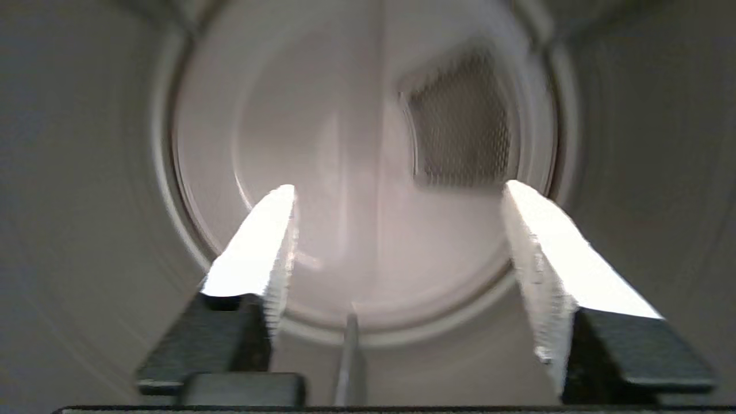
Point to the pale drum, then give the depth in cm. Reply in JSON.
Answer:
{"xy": [356, 172], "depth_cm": 62.6}

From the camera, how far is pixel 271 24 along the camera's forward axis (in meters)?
0.585

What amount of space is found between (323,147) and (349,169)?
5.7 cm

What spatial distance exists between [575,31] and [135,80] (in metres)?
0.594

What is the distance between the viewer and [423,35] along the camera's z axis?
57.9cm

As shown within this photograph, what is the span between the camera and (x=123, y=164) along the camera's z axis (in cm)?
52.3

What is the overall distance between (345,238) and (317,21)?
1.152ft

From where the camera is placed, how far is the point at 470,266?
61.1 cm

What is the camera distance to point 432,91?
1.941 ft

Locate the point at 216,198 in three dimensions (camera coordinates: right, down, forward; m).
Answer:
(-0.253, -0.014, 0.616)

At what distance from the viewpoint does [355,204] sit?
2.070ft

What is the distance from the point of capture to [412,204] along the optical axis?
617 millimetres

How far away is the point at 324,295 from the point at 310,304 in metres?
0.027

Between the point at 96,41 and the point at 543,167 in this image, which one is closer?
the point at 96,41

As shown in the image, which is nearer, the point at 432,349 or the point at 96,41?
the point at 96,41

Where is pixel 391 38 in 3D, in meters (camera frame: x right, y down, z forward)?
(0.033, -0.264, 0.587)

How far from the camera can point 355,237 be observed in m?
0.637
